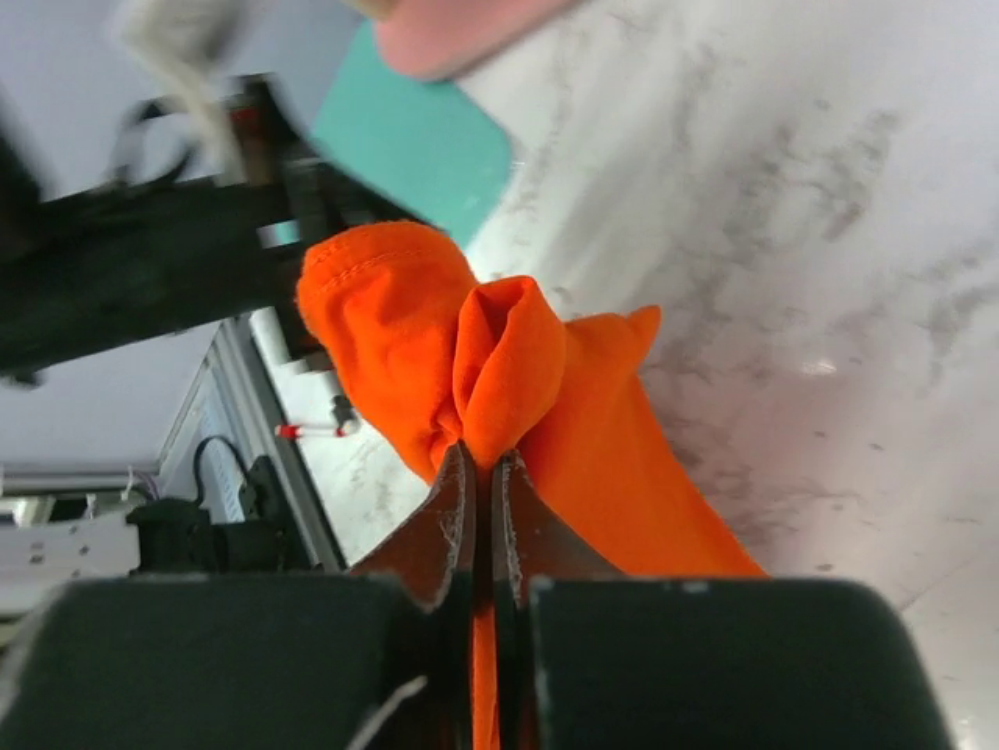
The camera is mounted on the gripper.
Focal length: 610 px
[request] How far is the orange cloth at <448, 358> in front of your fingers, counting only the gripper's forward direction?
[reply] About 0.019 m along the axis.
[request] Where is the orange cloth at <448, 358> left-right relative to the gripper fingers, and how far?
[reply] 0.010 m to the left, approximately.
